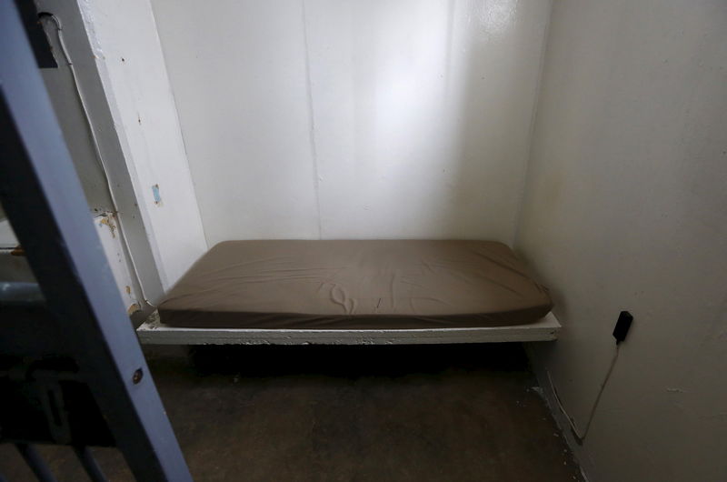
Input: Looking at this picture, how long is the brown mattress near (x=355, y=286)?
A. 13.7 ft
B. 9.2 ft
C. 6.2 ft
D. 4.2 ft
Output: C.
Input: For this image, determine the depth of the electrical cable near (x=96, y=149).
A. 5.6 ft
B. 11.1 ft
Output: A.
